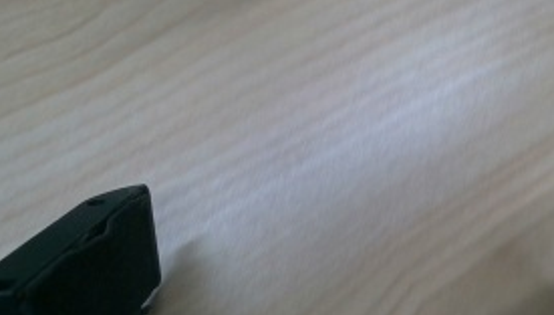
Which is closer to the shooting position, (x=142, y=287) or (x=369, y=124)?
(x=142, y=287)

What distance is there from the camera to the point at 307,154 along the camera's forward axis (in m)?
0.114

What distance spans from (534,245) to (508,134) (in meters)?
0.031

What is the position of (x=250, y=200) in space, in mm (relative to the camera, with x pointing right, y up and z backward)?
(-6, -11, -109)

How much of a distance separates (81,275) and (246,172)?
5.3 cm

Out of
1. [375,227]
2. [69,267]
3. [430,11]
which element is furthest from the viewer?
[430,11]

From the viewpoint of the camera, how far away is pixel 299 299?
9.8 cm

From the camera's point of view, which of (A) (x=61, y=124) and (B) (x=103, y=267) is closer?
(B) (x=103, y=267)

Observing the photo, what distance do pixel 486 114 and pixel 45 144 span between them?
0.388 ft

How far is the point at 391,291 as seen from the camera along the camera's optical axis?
9.7cm

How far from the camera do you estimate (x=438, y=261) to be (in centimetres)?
9.9

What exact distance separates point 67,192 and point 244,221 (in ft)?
0.148

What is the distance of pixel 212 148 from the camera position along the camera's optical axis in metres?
0.117

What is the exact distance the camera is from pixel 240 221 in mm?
107

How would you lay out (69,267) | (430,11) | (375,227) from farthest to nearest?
(430,11), (375,227), (69,267)

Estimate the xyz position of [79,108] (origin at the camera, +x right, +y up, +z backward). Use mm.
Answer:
(-53, 13, -126)

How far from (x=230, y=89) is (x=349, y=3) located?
4.8 cm

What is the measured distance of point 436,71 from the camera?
123 mm

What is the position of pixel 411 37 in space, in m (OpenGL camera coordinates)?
(0.041, 0.036, -0.129)

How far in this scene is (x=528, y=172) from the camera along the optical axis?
0.350ft

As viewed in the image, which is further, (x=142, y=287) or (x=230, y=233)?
(x=230, y=233)

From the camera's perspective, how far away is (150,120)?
0.401 ft
